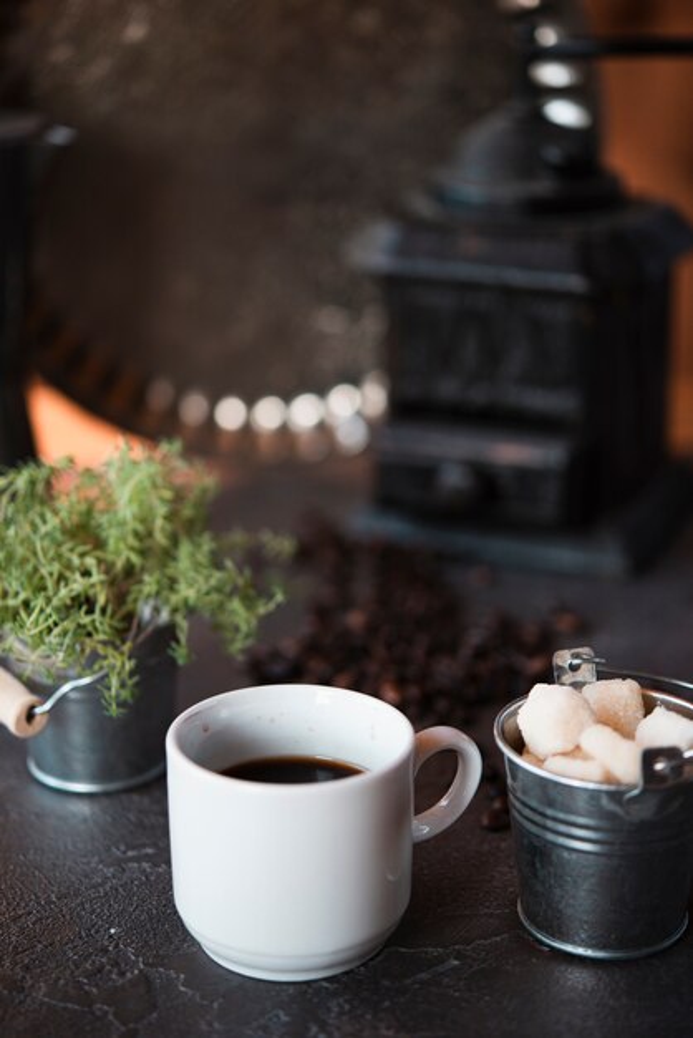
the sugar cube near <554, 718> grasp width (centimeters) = 2.1
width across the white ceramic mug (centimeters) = 8.9
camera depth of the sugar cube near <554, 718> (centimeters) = 71.2
